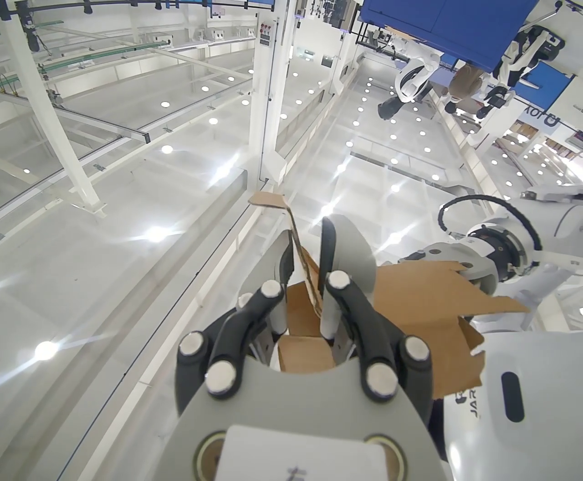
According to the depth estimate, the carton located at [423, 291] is 181 millimetres from the camera.
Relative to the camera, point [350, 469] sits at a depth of 43 millimetres.
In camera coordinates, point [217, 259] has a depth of 4151 millimetres.
